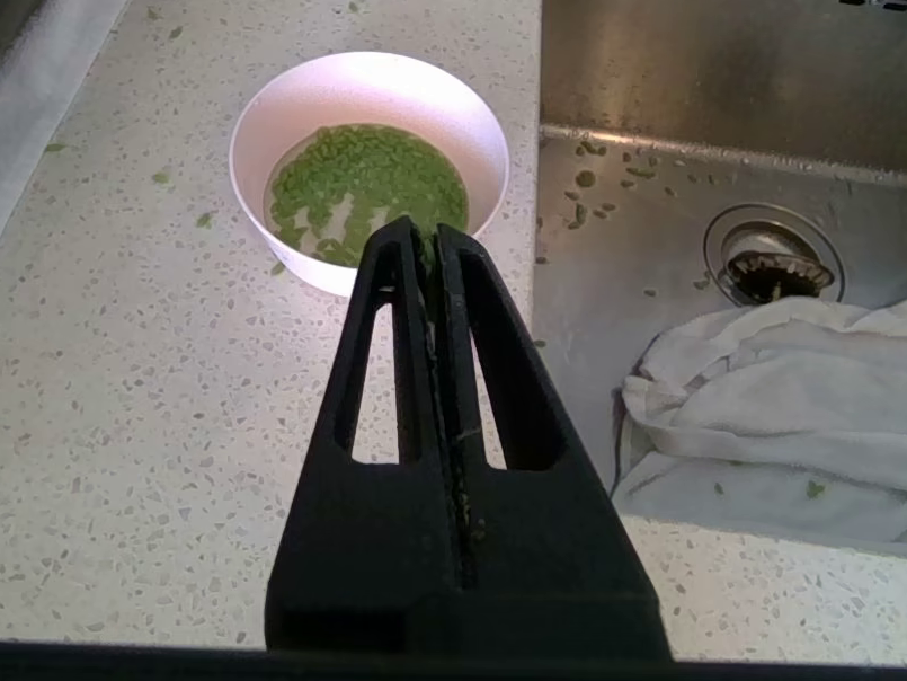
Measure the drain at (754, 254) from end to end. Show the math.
Physical size ≈ 11.4 cm
Edge pixels: (705, 257), (834, 250)
Size in the image = sqrt((834 - 705)^2 + (257 - 250)^2) = 129 px
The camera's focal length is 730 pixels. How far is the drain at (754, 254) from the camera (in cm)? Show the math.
Distance = focal length * physical size / size in the image = 730 * 11.4 / 129 = 64.5 cm
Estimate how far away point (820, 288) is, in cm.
59.4
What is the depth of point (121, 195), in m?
0.358
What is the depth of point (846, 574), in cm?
26.8
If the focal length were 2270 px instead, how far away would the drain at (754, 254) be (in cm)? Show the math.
Distance = focal length * physical size / size in the image = 2270 * 11.4 / 129 = 200.6 cm
